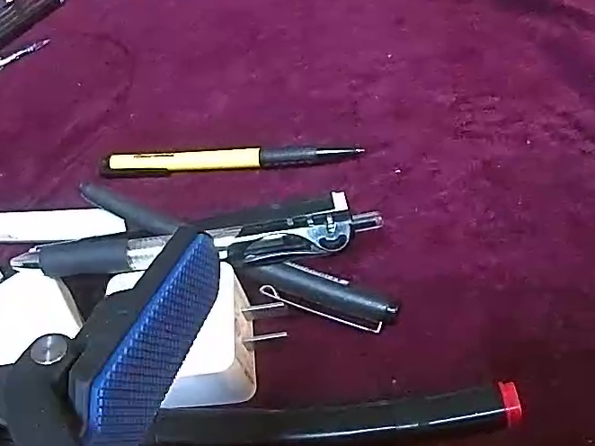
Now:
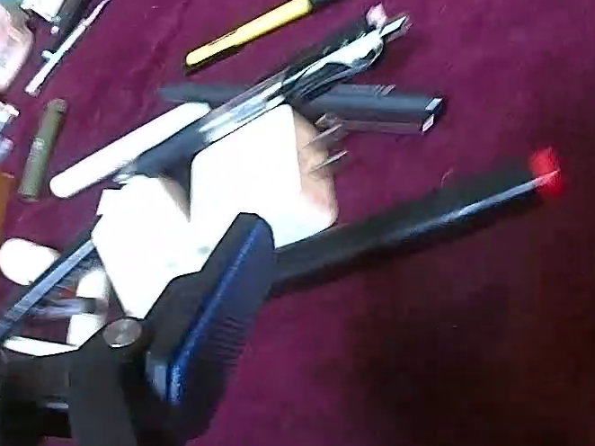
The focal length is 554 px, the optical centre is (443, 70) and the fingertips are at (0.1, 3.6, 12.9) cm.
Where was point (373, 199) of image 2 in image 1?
[304, 388]
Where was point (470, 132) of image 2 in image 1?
[422, 345]
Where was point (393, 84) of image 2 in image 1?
[348, 277]
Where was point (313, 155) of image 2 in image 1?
[249, 323]
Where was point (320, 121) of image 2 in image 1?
[262, 291]
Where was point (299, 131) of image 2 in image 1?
[238, 294]
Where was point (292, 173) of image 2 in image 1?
[229, 337]
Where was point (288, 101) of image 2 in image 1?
[231, 259]
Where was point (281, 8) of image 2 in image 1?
[229, 152]
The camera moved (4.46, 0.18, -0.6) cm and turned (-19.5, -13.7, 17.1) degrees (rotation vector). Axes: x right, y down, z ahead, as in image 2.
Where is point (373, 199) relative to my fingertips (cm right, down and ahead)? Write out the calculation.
Match in image 1: (304, 388)
Lens distortion: significant, but it mostly cancels in the depth
With the camera's turn undone = (304, 388) rotated by (19.5, 13.7, -17.1) degrees = (507, 175)
Disparity in x = 507 - 373 = 134 px
Pixels from centre = 507 - 443 = 64 px
Depth = (focal length * move right - pixels from centre * move ahead) / disparity = (554 * 4.46 - 64 * (-0.6)) / 134 = (2470.84 - (-38.4)) / 134 = 2509.24 / 134 = 18.7 cm
Right of the camera: about -2.4 cm
Down from the camera: about 4.5 cm
Offset = (right, down, depth) - fingertips = (-2.4, 4.5, 18.7) - (0.1, 3.6, 12.9) = (-2.5, 0.9, 5.8) cm
Between the fingers? no
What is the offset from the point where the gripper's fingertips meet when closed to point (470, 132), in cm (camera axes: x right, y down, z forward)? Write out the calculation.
Match in image 1: (422, 345)
Lens distortion: significant, but it mostly cancels in the depth
With the camera's turn undone = (422, 345) rotated by (19.5, 13.7, -17.1) degrees = (601, 119)
Disparity in x = 601 - 470 = 131 px
Pixels from centre = 601 - 443 = 158 px
Depth = (focal length * move right - pixels from centre * move ahead) / disparity = (554 * 4.46 - 158 * (-0.6)) / 131 = (2470.84 - (-94.8)) / 131 = 2565.64 / 131 = 19.6 cm
Right of the camera = (x - centre x) * depth / focal length = (470 - 443) * 19.6 / 554 = 1.0 cm
Down from the camera = (y - centre y) * depth / focal length = (132 - 70) * 19.6 / 554 = 2.2 cm
Offset = (right, down, depth) - fingertips = (1.0, 2.2, 19.6) - (0.1, 3.6, 12.9) = (0.9, -1.4, 6.7) cm
Between the fingers? no
